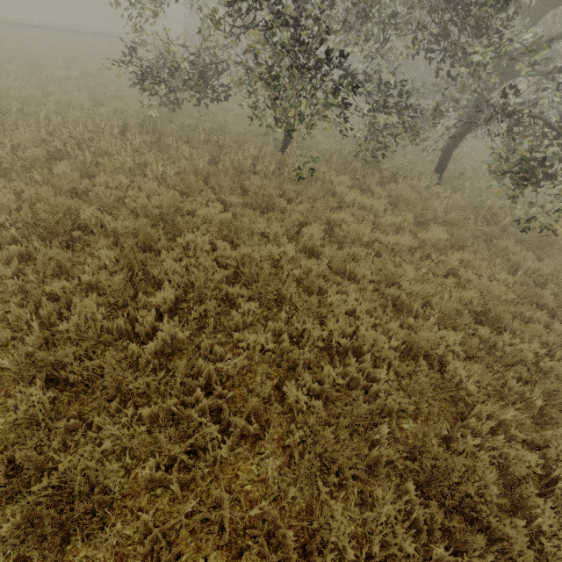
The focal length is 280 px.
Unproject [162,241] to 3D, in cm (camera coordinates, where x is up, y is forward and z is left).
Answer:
(79, 555, 235)

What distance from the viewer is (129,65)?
8.25 meters

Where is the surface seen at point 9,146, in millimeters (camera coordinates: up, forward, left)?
(3397, 7082, 6850)

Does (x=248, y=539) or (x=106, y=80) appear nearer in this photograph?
(x=248, y=539)

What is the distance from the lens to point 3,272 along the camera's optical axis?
4227 mm

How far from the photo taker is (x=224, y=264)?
16.9ft

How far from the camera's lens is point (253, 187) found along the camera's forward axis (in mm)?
7949

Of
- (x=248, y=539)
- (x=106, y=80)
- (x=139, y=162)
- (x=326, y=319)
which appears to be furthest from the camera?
(x=106, y=80)

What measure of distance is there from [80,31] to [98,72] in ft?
73.2

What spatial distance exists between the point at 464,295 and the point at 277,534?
197 inches

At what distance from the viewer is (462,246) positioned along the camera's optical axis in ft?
25.5

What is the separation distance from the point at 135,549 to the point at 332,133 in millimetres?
15174

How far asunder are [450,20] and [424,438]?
26.4 feet

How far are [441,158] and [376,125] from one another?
422 centimetres

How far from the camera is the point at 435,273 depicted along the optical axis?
248 inches

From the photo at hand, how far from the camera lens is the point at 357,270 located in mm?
5586

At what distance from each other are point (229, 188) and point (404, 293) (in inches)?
197

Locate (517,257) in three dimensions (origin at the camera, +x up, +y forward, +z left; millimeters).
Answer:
(570, 6887, -5800)

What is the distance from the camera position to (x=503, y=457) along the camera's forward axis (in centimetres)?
332

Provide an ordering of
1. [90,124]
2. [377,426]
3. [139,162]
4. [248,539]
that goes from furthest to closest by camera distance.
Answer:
[90,124] → [139,162] → [377,426] → [248,539]

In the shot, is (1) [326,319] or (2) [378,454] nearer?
(2) [378,454]

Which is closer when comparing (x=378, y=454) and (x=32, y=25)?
(x=378, y=454)

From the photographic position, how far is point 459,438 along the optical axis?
3412 millimetres
